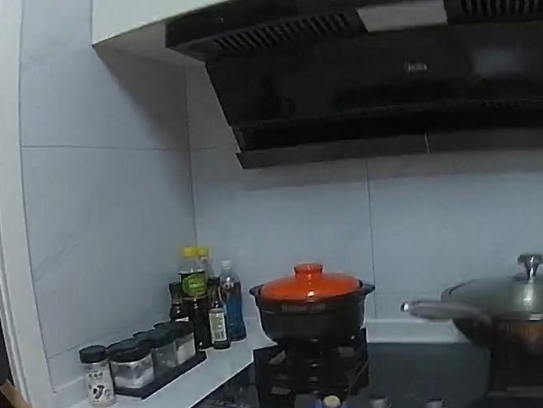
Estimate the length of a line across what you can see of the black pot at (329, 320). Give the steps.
True span ≈ 19.7 cm
Edge pixels: (260, 316), (363, 314)
Span in the image = √((363 - 260)² + (316 - 314)²) = 103 px
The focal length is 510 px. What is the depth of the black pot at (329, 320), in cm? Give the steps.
Depth = focal length · true span / span in the image = 510 · 19.7 / 103 = 97.5 cm
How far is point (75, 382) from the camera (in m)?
0.890
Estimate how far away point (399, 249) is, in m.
1.190
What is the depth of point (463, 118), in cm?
99.4
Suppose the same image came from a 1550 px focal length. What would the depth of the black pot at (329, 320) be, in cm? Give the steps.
Depth = focal length · true span / span in the image = 1550 · 19.7 / 103 = 296.5 cm
